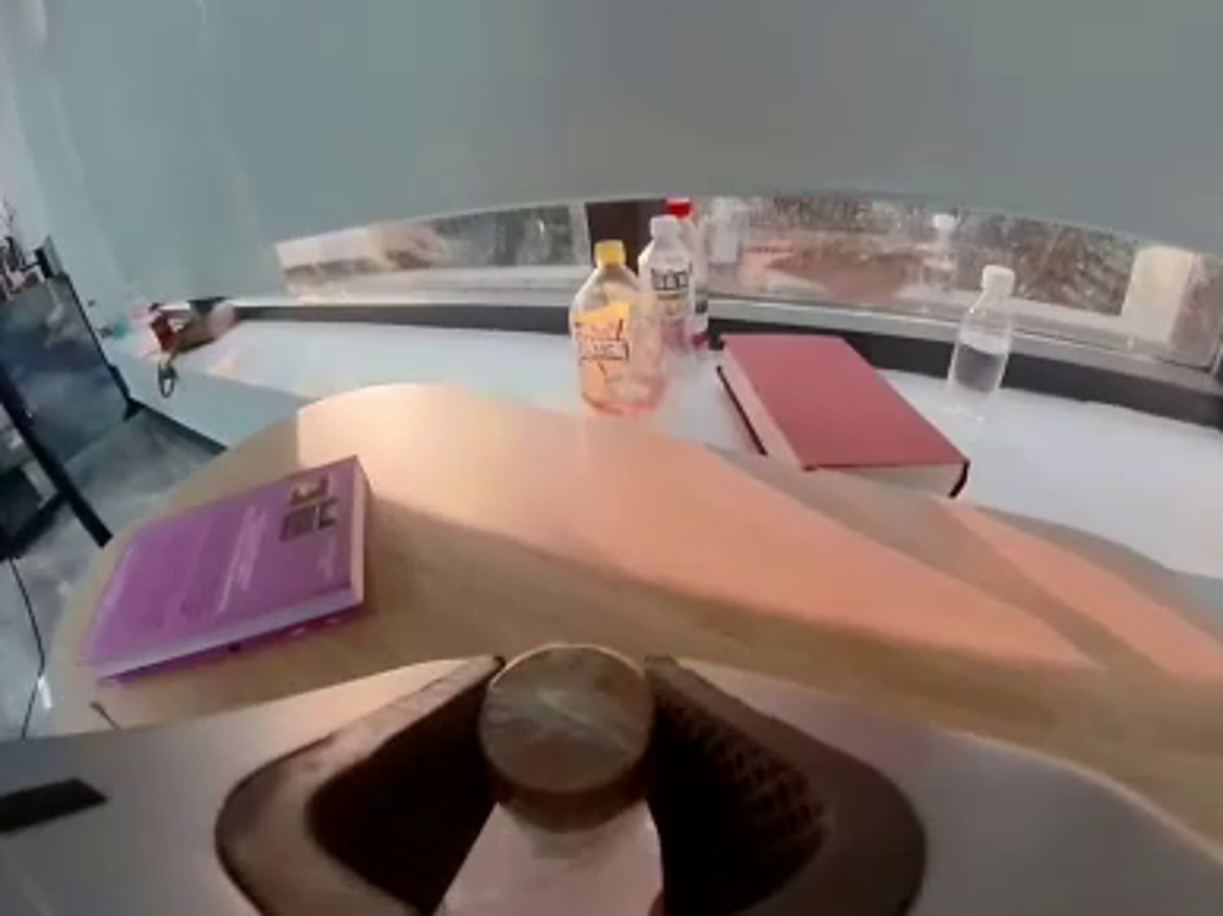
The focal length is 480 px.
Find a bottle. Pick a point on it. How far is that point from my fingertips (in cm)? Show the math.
Where the fingertips would meet: pixel (546, 649), depth ≈ 10.7 cm
Bottle: pixel (614, 330), depth ≈ 49.7 cm
Ahead = object depth - fingertip depth = 49.7 - 10.7 = 39.0 cm
Right of the fingertips ≈ 4.7 cm
Down from the fingertips ≈ -15.4 cm
Straight-line distance = sqrt(ahead^2 + right^2 + down^2) = sqrt(39.0^2 + 4.7^2 + (-15.4)^2) = 42.2 cm
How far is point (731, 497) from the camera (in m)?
0.35
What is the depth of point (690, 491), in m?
0.36
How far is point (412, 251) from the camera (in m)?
1.06
